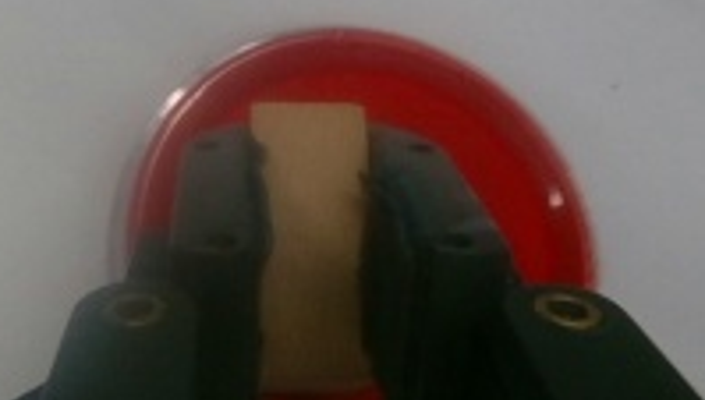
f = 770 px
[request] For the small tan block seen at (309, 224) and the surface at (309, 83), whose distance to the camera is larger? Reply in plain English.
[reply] The surface at (309, 83) sits farther back.
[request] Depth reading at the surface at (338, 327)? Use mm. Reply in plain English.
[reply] It's about 93 mm away.
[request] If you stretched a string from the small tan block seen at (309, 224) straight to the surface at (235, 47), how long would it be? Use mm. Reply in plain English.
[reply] 63 mm or so.
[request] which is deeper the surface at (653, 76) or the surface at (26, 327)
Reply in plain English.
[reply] I think the surface at (653, 76).
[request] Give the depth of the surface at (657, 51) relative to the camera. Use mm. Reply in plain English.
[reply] Maybe 170 mm.
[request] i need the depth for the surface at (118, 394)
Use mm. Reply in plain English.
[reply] Looks like 61 mm.
